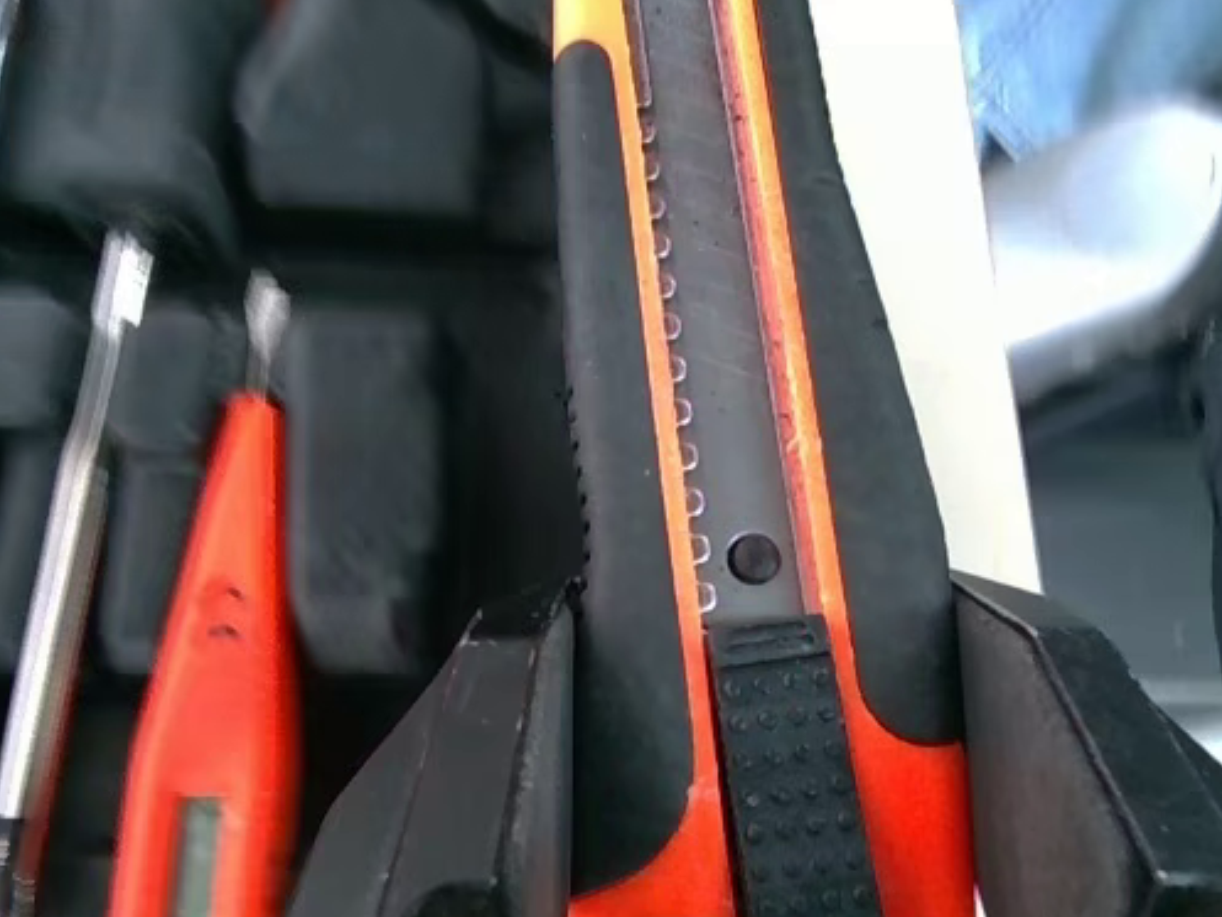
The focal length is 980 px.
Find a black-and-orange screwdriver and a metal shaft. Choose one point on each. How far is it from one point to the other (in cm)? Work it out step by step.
Black-and-orange screwdriver: pixel (217, 765), depth ≈ 10.7 cm
Metal shaft: pixel (65, 586), depth ≈ 11.5 cm
Gap across the image ≈ 3.0 cm
Depth gap = 11.5 - 10.7 = 0.8 cm
Total distance = √(gap across the image² + depth gap²) = √(3.0² + 0.8²) = 3.1 cm
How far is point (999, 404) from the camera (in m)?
0.167
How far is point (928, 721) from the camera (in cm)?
8.9
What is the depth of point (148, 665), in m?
0.116
